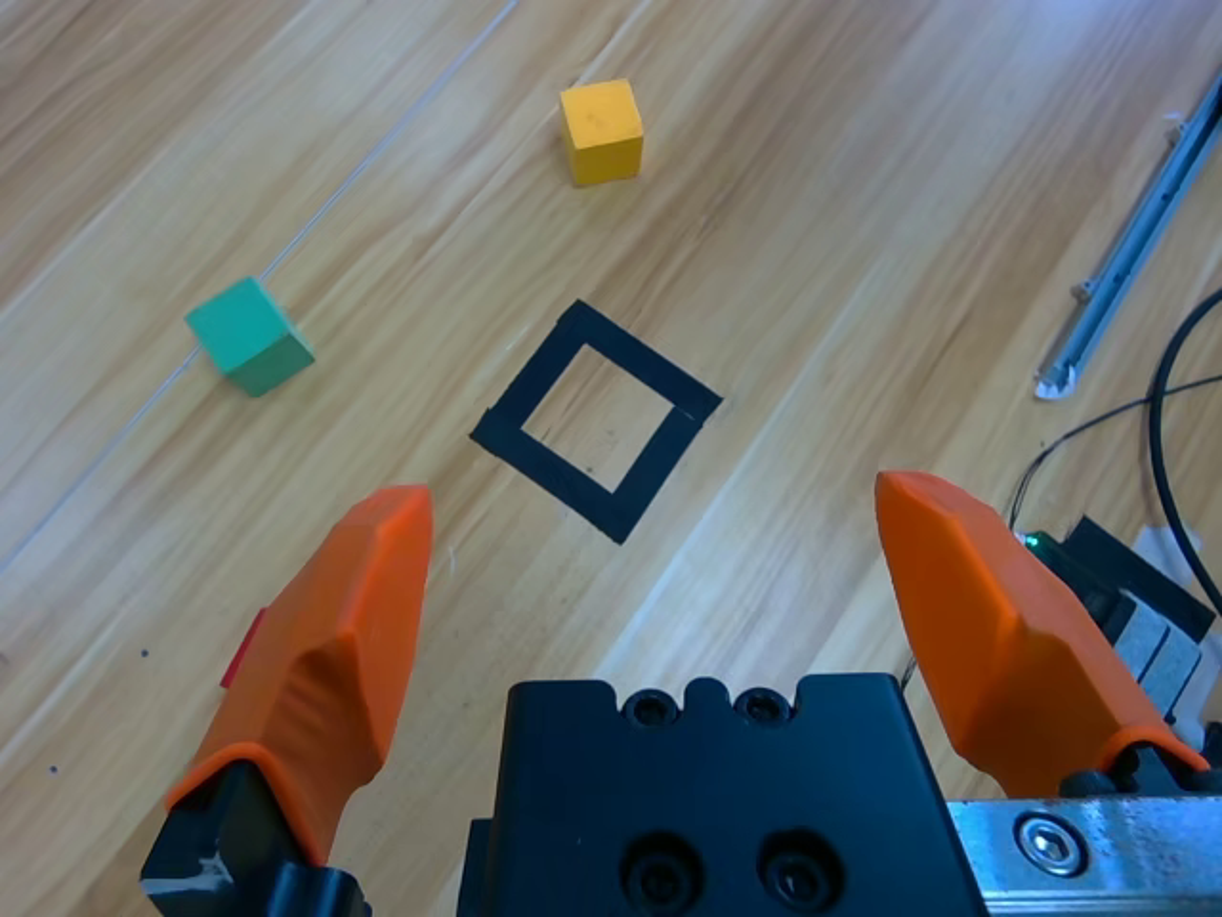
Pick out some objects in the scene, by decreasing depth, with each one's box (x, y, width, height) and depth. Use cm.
- metal rail: [1035, 76, 187, 323], 43.8 cm
- yellow cube: [561, 80, 82, 105], 41.7 cm
- black square tape outline: [470, 300, 252, 244], 41.6 cm
- green cube: [185, 277, 130, 120], 38.0 cm
- metal rail: [949, 797, 273, 120], 6.7 cm

